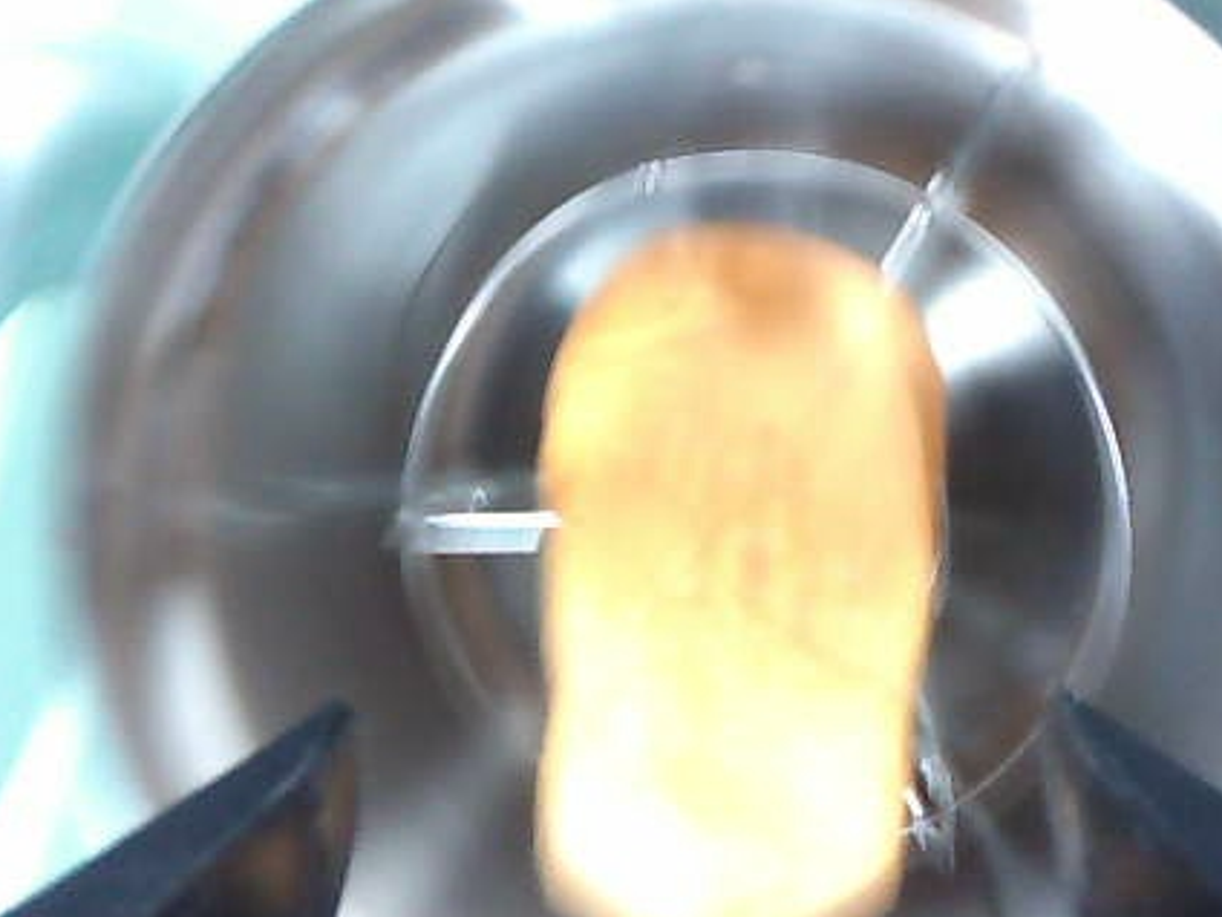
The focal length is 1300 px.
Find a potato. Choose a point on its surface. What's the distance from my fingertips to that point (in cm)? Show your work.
Where the fingertips would meet: at (710, 743), depth: about 12.3 cm
Potato: at (745, 408), depth: about 15.5 cm
Ahead = object depth - fingertip depth = 15.5 - 12.3 = 3.2 cm
Right of the fingertips: about 0.4 cm
Down from the fingertips: about -3.2 cm
Total distance = sqrt(ahead^2 + right^2 + down^2) = sqrt(3.2^2 + 0.4^2 + (-3.2)^2) = 4.5 cm
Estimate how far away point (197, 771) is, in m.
0.17
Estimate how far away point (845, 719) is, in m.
0.15
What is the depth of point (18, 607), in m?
0.21
